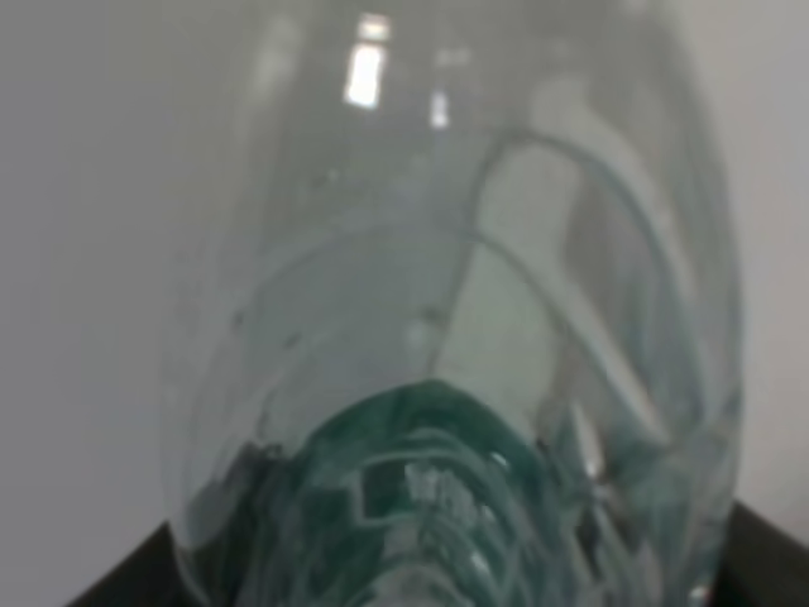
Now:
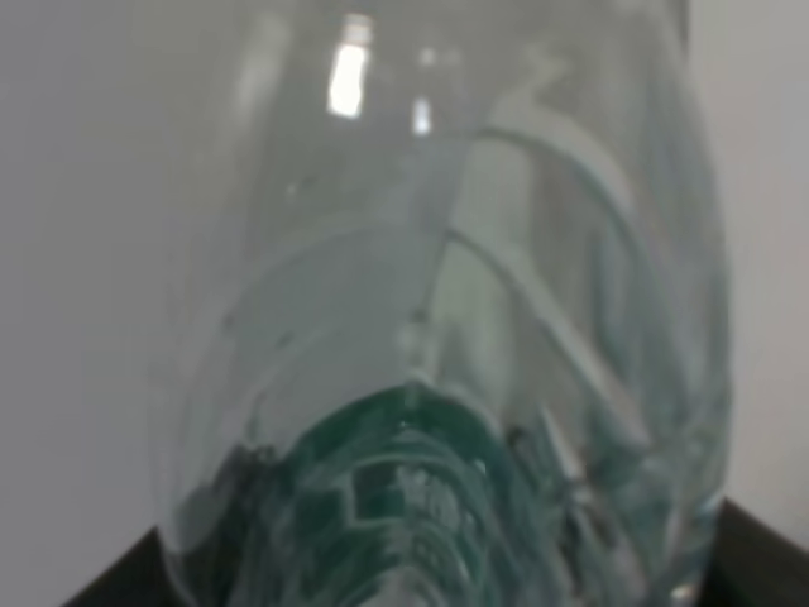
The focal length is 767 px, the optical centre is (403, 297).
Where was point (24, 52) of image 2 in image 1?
out of view
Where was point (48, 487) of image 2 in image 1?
out of view
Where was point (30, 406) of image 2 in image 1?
out of view
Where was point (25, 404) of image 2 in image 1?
out of view
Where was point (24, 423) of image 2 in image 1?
out of view
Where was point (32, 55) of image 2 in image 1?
out of view
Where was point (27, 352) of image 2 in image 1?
out of view
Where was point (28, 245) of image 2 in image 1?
out of view
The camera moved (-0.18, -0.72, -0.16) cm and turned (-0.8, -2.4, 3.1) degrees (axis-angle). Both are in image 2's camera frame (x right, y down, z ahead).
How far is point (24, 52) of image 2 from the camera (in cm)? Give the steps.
In image 1: out of view, so can't triangulate
Depth by eye ~ 21.2 cm
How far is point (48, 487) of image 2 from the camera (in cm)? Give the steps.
In image 1: out of view, so can't triangulate
Depth by eye ~ 24.3 cm
